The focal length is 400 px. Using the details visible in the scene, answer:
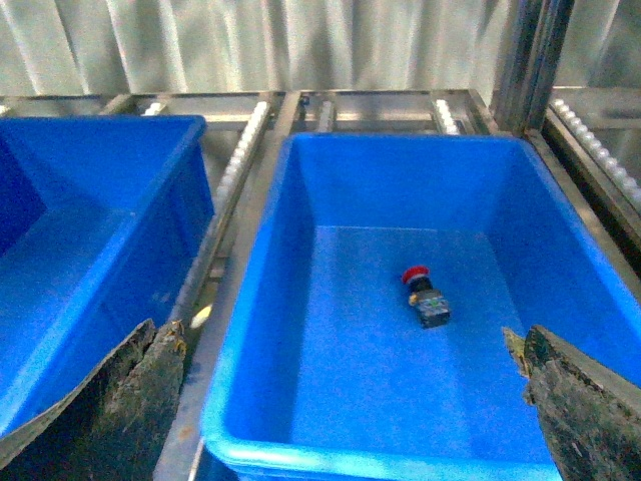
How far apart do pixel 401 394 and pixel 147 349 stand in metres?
0.404

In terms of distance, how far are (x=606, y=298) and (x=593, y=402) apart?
1.094 ft

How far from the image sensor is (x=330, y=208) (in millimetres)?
664

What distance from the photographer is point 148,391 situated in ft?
0.274

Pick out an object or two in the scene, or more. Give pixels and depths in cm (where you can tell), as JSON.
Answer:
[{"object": "box", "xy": [402, 184]}, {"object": "red button", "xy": [421, 294], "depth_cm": 51.8}]

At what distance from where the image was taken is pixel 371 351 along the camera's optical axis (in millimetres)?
488

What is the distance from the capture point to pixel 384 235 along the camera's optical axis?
25.93 inches

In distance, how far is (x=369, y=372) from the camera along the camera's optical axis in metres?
0.467

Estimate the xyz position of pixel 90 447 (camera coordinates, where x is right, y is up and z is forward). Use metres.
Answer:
(-0.039, -0.035, 0.067)

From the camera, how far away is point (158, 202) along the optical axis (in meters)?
0.470

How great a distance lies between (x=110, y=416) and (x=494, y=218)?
25.29 inches

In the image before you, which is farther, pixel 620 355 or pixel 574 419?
pixel 620 355

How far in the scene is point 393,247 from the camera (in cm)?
63.5

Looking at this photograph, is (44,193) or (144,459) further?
(44,193)

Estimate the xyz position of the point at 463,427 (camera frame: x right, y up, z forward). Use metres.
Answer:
(0.148, -0.189, 0.411)

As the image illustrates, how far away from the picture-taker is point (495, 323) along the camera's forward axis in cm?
50.8

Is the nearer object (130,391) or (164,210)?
(130,391)

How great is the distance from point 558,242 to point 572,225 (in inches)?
1.09
